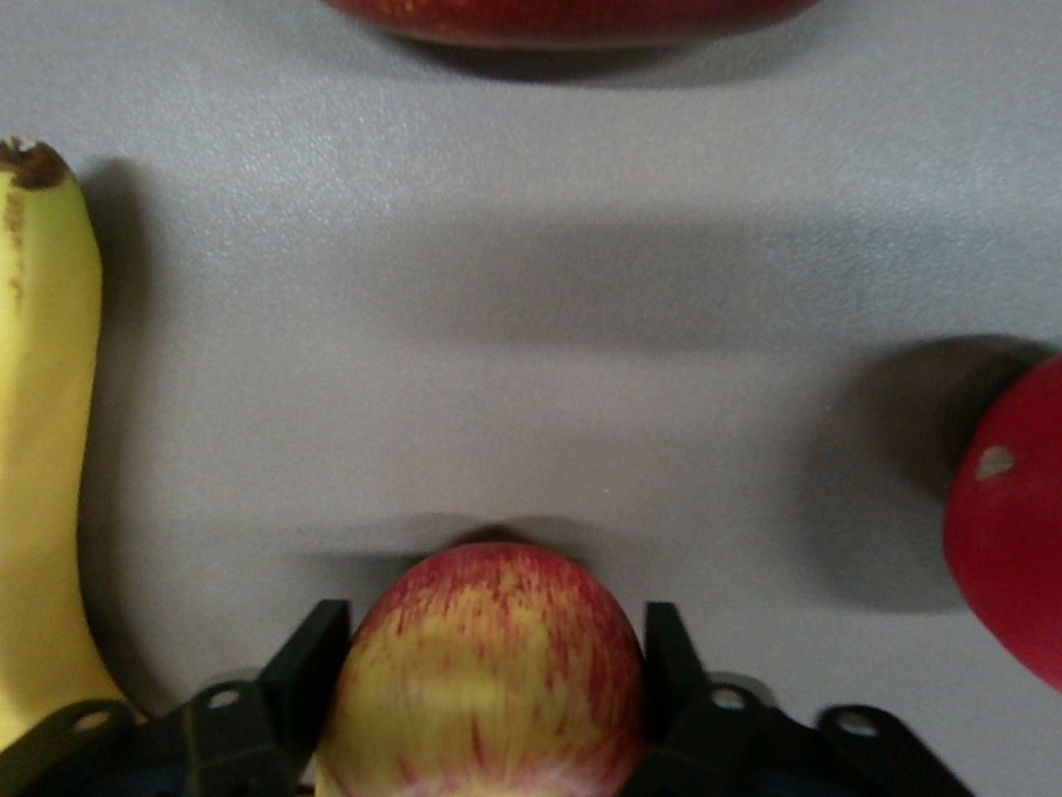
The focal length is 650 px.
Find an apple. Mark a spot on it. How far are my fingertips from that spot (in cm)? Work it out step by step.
Where the fingertips would meet: pixel (495, 649), depth ≈ 16.4 cm
Apple: pixel (480, 673), depth ≈ 11.4 cm
Forward = object depth − fingertip depth = 11.4 − 16.4 = -5.0 cm
Right of the fingertips ≈ 0.0 cm
Down from the fingertips ≈ -1.5 cm
Distance = √(forward² + right² + down²) = √((-5.0)² + 0.0² + (-1.5)²) = 5.2 cm
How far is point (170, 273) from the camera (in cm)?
15.0
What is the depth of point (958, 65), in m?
0.141
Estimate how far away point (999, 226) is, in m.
0.150
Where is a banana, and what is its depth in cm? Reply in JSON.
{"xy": [40, 432], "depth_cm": 13.6}
